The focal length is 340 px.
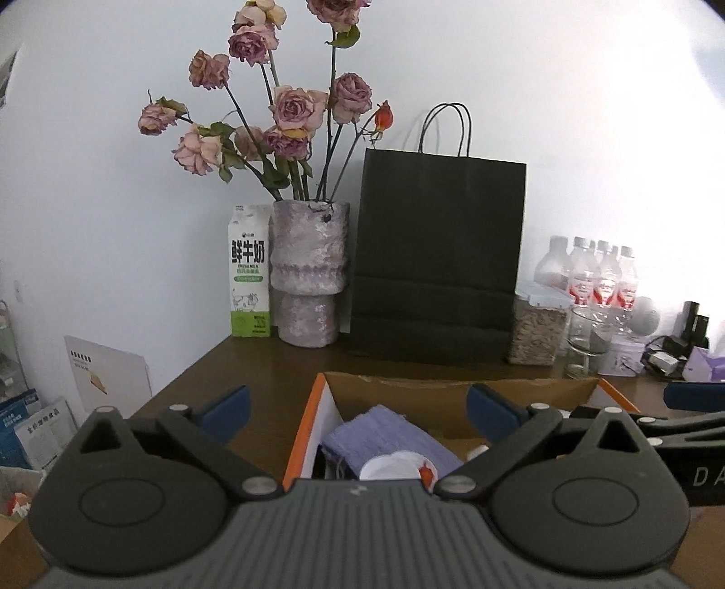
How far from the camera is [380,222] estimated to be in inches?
19.56

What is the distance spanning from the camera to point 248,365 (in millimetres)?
486

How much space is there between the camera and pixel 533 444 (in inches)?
2.78

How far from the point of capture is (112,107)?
0.598 m

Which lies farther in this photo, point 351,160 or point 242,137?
point 351,160

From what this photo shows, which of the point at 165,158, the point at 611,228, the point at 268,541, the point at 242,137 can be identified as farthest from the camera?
the point at 165,158

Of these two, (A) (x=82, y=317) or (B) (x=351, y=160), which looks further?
(A) (x=82, y=317)

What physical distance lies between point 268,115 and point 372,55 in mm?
232

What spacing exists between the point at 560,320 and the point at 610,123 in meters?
0.432

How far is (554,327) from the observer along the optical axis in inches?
19.58

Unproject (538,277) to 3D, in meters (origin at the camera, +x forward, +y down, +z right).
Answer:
(0.585, -0.050, 0.342)

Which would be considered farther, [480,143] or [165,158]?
[165,158]

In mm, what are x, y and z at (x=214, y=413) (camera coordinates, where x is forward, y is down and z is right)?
(105, 38, -50)

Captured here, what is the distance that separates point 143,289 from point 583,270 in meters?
0.973

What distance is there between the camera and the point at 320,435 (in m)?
0.267

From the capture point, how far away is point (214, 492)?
5.3cm

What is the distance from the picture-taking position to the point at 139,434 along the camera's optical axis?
0.248 feet

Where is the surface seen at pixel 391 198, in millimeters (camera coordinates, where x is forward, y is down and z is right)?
(489, -157, 47)

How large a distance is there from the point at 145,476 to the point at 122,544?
2.0 centimetres

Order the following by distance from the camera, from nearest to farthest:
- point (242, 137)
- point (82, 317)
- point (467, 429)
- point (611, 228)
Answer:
point (467, 429), point (242, 137), point (611, 228), point (82, 317)

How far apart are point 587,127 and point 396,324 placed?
1.796 feet

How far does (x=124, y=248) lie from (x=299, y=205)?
54.2cm

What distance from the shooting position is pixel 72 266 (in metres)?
0.741
